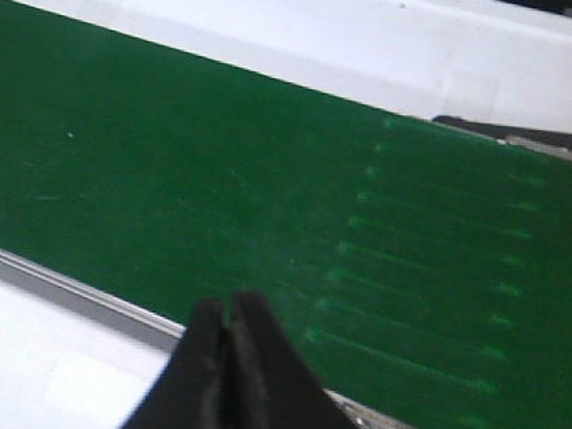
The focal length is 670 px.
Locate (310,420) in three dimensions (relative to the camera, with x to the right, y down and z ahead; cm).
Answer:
(0.3, 2.3, 7.8)

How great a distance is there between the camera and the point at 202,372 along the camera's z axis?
87mm

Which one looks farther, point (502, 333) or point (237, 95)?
point (237, 95)

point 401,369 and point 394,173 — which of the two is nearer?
point 401,369

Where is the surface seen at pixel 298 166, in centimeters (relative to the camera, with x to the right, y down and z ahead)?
(0.6, -2.5, 34.6)

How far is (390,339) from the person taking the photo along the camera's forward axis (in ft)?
1.002

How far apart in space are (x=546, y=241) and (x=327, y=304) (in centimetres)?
10.4

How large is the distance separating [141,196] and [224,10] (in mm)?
207

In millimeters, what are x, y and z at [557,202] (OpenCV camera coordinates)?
(127, -6, 333)

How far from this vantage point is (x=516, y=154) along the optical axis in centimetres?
34.5

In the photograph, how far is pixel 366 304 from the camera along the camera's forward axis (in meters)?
0.313

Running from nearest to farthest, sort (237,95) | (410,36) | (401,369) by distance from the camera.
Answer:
1. (401,369)
2. (237,95)
3. (410,36)

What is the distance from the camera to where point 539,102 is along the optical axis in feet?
1.455

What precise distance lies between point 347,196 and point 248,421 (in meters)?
0.259

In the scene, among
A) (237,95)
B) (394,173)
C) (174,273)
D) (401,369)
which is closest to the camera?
(401,369)

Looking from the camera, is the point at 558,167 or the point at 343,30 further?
the point at 343,30

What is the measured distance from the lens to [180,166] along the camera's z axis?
1.141 ft

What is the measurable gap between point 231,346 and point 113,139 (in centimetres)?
28.1

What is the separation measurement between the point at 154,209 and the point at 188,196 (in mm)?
18

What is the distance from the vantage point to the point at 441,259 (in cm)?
32.1

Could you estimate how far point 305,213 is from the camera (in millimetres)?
334

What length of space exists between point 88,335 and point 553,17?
0.369m

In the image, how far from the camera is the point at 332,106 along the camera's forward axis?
0.361 meters
